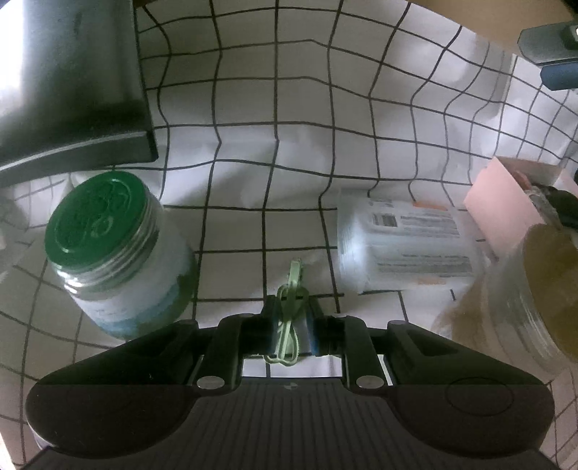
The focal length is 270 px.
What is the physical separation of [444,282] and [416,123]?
0.16 meters

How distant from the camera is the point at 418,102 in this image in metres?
0.22

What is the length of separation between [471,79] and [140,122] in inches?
10.69

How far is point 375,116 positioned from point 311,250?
135 millimetres

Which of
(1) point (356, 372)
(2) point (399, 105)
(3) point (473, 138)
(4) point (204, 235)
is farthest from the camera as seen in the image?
(3) point (473, 138)

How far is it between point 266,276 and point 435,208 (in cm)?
15.5

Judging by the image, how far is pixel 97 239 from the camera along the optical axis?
0.10m

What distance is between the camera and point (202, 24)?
15.0 cm

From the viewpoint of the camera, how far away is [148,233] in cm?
11.4

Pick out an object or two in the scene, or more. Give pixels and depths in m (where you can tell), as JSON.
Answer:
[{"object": "clear tub", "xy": [523, 295]}, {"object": "green-lidded jar", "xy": [120, 253], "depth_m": 0.101}, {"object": "dark box", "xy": [72, 83]}, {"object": "pink box", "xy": [505, 203], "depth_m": 0.179}, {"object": "wrinkled white cloth", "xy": [300, 163], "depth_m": 0.203}, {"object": "white packet", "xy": [405, 242], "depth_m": 0.183}]

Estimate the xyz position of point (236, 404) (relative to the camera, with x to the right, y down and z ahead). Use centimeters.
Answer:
(-1.2, 3.7, 5.1)

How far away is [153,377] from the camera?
0.187 ft

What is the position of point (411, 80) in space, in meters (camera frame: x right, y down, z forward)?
(0.110, -0.144, 0.196)

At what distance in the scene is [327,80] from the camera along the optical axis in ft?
0.62

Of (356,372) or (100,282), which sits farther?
(100,282)

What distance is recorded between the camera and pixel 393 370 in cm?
7.3

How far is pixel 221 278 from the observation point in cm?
18.0

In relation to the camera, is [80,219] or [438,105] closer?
[80,219]
